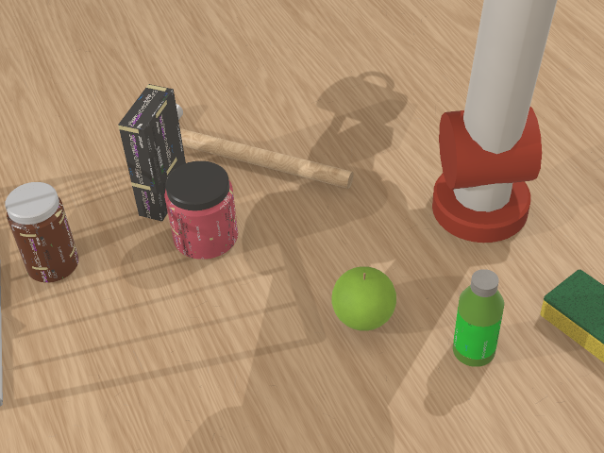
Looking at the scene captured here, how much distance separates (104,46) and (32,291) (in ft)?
1.77

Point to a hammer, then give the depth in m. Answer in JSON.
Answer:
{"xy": [265, 158], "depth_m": 1.362}

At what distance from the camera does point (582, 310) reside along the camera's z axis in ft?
3.71

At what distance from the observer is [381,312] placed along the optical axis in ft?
3.69

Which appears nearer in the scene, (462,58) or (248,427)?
(248,427)

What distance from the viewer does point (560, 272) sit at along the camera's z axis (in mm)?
1222

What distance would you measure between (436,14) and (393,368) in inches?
29.56

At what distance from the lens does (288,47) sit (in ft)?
5.20

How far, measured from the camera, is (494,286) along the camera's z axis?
1.04 m

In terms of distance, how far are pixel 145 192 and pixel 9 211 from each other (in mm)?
192

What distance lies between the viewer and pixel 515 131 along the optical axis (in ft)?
3.77

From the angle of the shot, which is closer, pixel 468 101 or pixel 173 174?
pixel 468 101

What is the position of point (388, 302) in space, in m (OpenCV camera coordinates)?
(0.103, 0.091, 1.128)

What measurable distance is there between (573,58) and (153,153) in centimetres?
72.6

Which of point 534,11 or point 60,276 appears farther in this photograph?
point 60,276

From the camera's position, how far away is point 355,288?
1.12 m

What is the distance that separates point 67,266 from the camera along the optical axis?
1.23 meters

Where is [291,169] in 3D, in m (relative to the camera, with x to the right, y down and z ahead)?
(-0.016, -0.082, 1.352)
